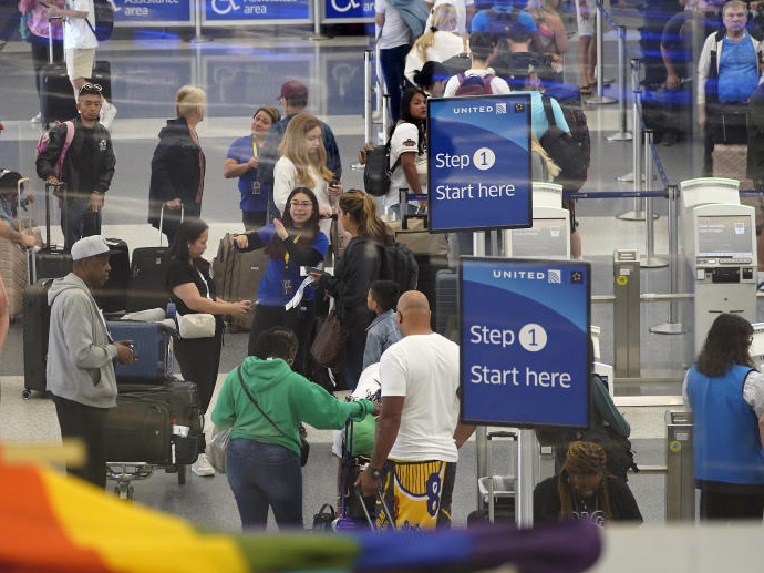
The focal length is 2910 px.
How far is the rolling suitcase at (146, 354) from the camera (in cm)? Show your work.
Endpoints: (109, 333), (173, 333)
Physical span ≈ 30.4 cm
Apparent span = 173 − 109 = 64 px
Distance = focal length × physical span / apparent span = 2910 × 30.4 / 64 = 1382.2 cm
